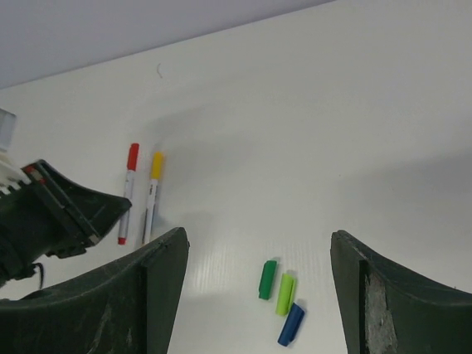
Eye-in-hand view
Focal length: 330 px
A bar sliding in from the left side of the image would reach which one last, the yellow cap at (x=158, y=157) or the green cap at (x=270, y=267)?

the green cap

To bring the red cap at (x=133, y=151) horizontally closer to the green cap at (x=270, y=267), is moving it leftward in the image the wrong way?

yes

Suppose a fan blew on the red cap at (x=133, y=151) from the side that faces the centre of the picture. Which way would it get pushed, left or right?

left

